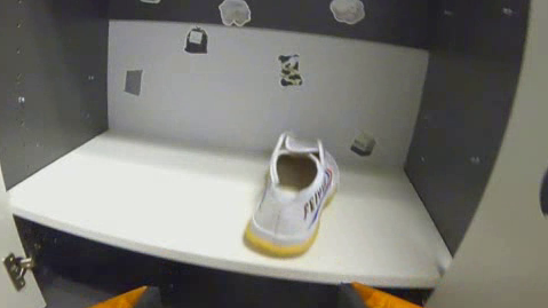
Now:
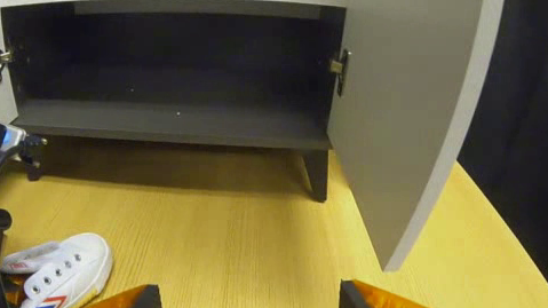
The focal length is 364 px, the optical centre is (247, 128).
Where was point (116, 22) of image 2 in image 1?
hidden
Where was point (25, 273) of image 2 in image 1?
out of view
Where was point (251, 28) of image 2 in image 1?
hidden
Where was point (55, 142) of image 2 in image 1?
hidden
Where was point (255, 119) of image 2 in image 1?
out of view
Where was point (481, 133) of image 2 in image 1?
hidden
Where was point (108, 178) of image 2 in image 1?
out of view
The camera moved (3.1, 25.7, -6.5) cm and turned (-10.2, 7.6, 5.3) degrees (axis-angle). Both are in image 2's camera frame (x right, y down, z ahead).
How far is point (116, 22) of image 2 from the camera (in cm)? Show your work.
Match in image 1: hidden, so can't triangulate
Depth ≈ 67.0 cm
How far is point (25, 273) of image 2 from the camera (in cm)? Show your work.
Match in image 1: out of view, so can't triangulate
Depth ≈ 29.0 cm
